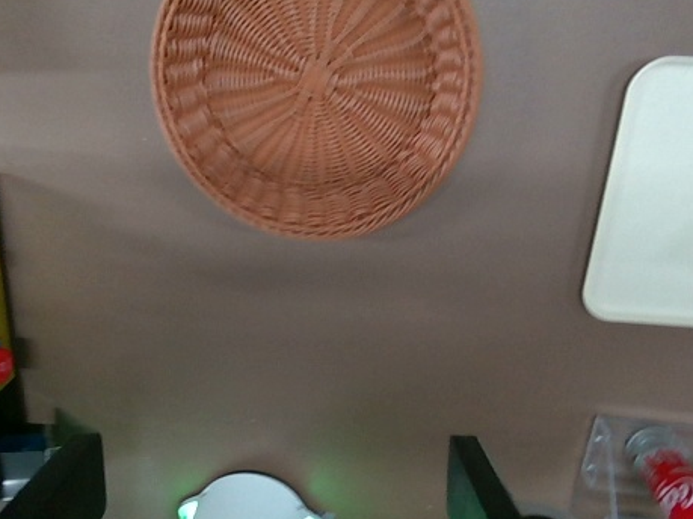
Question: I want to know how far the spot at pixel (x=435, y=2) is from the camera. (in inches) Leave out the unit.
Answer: 20

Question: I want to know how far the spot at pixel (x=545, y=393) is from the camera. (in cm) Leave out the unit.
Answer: 68

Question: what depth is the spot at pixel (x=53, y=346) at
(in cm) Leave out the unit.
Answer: 69

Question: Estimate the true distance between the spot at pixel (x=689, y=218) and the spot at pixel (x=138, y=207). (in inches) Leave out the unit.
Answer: 22

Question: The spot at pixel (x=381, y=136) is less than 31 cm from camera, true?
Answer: no

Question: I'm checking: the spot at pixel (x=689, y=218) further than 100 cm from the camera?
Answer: no

